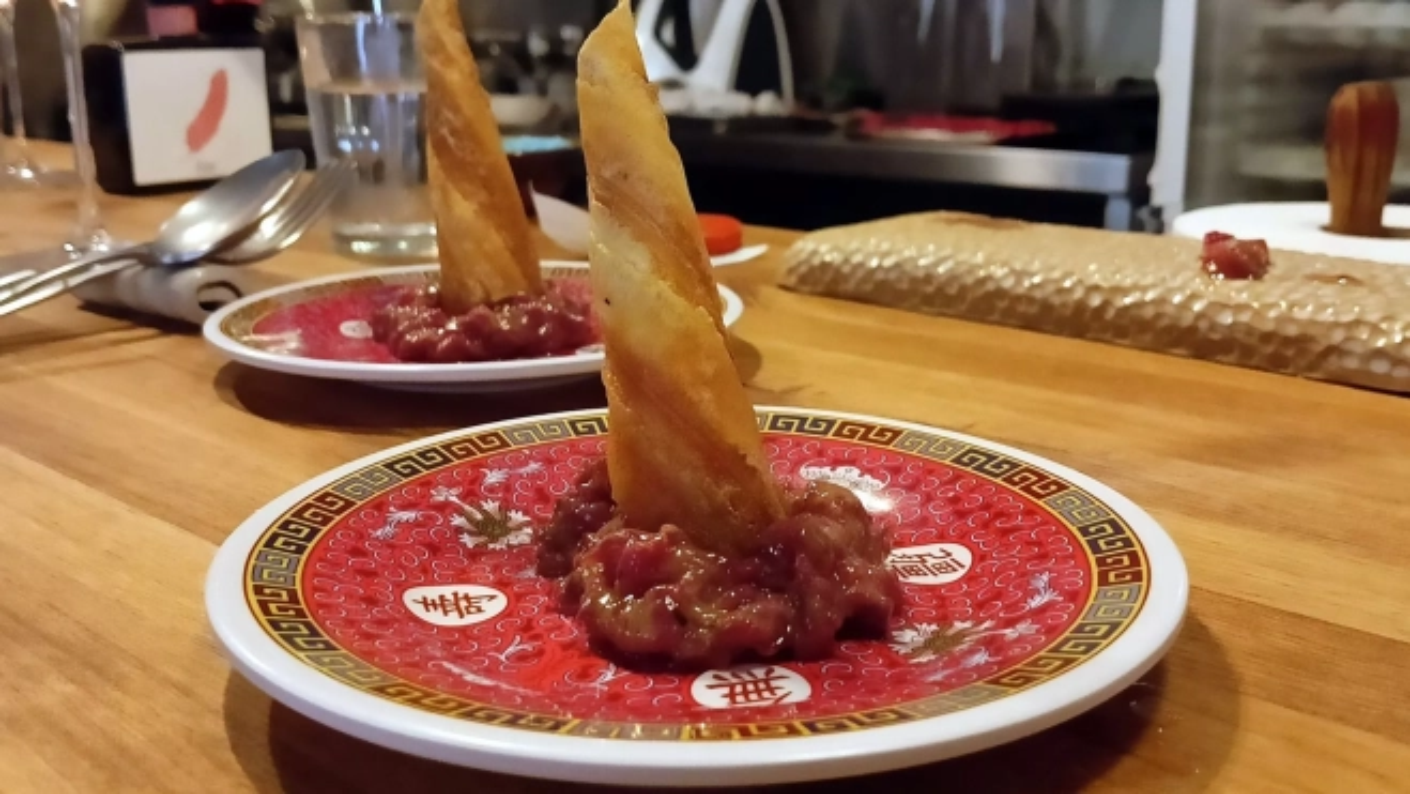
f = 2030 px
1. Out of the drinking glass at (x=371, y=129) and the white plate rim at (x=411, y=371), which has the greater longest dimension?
The white plate rim
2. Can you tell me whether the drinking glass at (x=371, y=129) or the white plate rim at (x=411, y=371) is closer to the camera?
The white plate rim
